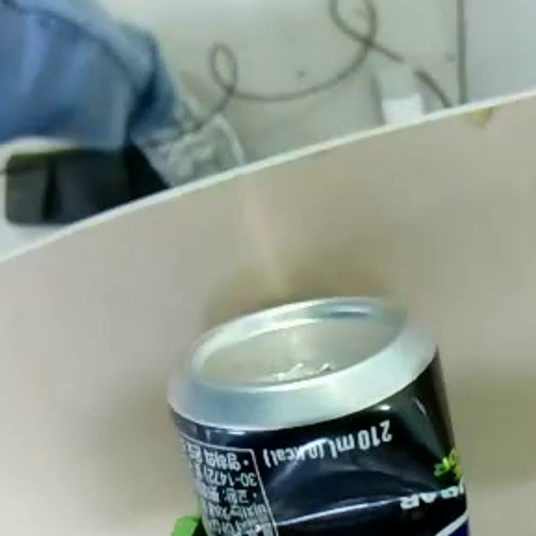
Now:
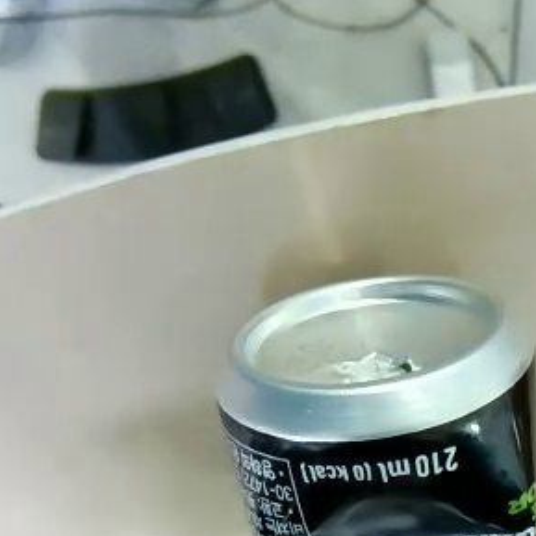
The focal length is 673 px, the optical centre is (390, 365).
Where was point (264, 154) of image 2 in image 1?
[195, 200]
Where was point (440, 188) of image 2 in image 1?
[345, 218]
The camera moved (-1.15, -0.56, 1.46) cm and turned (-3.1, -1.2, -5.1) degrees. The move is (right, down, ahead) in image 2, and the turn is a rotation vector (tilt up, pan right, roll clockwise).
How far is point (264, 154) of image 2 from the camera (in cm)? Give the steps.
In image 1: (195, 200)
Lens distortion: too large to triangulate
Estimated depth ≈ 10.4 cm
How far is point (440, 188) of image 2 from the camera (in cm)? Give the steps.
In image 1: (345, 218)
Lens distortion: small
Without the rotation = (345, 218) rotated by (3.1, 1.2, 5.1) degrees = (374, 177)
Disparity in x = 374 - 440 = -66 px
Pixels from centre = 374 - 390 = -16 px
Depth = (focal length * move right - pixels from centre * move ahead) / disparity = (673 * (-1.15) - (-16) * 1.46) / (-66) = (-773.95 - (-23.36)) / (-66) = -750.59 / (-66) = 11.4 cm
